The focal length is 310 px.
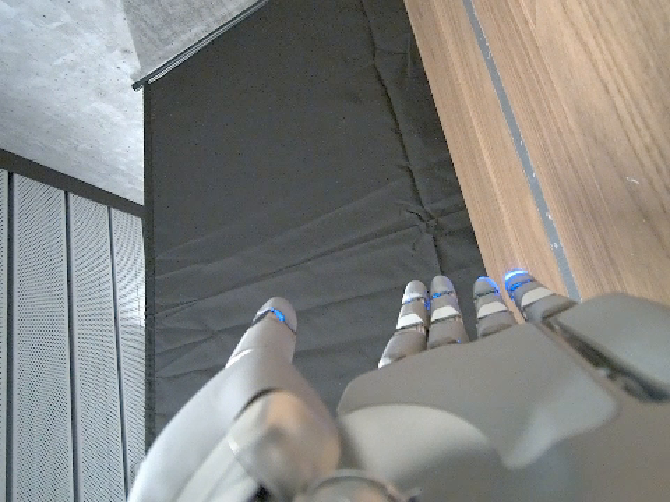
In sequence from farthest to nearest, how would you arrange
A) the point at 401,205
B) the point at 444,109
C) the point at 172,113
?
the point at 172,113 > the point at 401,205 > the point at 444,109

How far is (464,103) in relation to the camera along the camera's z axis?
40.1 cm

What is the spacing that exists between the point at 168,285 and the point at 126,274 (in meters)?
1.079

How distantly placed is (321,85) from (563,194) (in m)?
0.719

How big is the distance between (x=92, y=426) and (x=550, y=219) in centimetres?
179.2

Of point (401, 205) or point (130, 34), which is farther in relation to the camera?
point (130, 34)

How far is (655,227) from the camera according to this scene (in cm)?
13.8

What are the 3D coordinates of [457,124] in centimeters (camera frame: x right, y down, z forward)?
(18.4, -17.2, 45.6)

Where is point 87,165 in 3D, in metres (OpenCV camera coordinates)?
(-1.127, -0.358, 1.538)

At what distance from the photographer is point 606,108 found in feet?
0.504

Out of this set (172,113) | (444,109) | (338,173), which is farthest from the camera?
(172,113)

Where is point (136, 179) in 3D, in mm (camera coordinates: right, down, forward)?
(-992, -329, 1666)

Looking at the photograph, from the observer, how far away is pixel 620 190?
6.14 inches

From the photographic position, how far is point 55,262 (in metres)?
1.445

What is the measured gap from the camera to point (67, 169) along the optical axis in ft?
5.074

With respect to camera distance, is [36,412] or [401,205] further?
[36,412]

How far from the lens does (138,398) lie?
5.214 ft

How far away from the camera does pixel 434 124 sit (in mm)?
654

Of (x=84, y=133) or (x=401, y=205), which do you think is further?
(x=84, y=133)

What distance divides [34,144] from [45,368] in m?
0.833

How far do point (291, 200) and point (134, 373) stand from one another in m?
1.392

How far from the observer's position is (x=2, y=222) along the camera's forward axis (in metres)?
1.318

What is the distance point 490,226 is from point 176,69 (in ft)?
3.631
